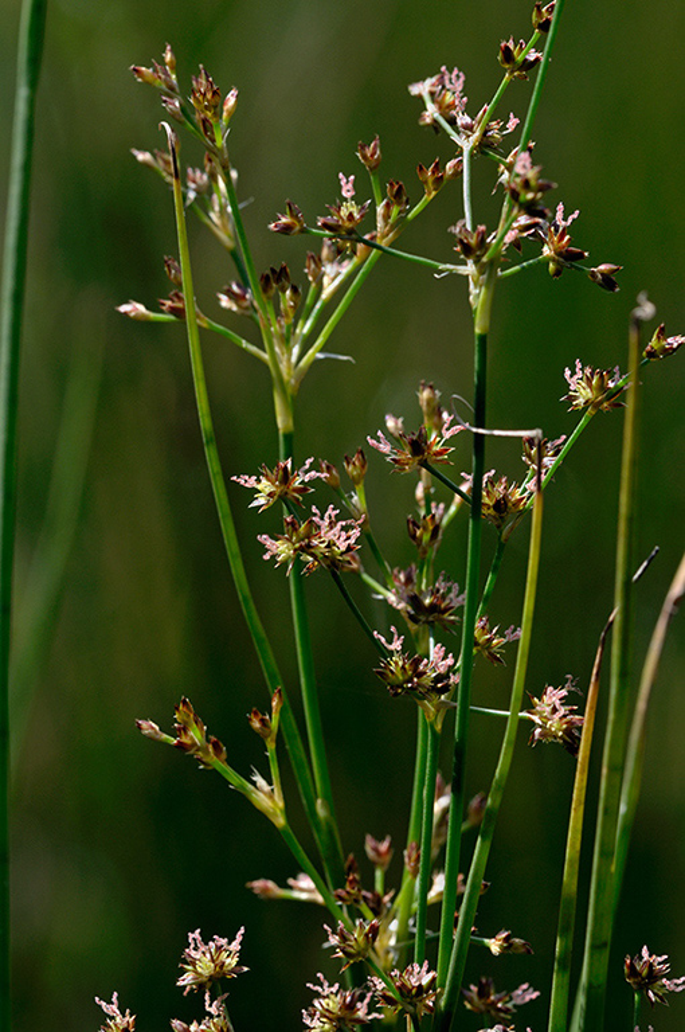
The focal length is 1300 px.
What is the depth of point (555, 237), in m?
0.129
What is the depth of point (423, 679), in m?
0.130
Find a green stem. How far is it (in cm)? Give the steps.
Position in the image: (224, 512)
Endpoints: (165, 125), (310, 824)
Apparent size = √((310 - 165)² + (824 - 125)²) = 714 px
Actual size ≈ 7.5 cm
Depth = focal length × actual size / apparent size = 1300 × 7.5 / 714 = 13.7 cm
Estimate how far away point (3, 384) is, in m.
0.114
